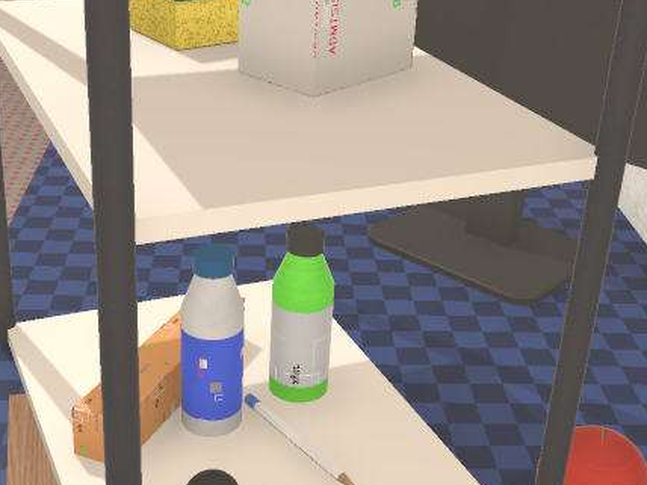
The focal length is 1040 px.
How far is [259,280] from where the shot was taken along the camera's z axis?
1.058 m

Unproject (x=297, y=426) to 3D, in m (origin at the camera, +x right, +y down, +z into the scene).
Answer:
(-0.021, 0.145, 0.815)

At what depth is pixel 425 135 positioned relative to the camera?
0.589 m

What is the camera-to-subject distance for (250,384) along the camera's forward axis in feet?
2.834

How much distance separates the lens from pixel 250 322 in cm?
95.3

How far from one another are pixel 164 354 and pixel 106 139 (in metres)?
0.406

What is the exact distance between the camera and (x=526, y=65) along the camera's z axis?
3.400 feet

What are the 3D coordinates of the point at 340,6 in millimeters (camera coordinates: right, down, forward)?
(11, -144, 628)

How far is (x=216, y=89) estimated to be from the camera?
2.105ft

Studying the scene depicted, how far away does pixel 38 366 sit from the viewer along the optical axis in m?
0.872

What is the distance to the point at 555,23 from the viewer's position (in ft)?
3.283

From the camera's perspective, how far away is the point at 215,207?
485 mm

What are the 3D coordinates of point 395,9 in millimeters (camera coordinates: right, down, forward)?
(47, -151, 671)
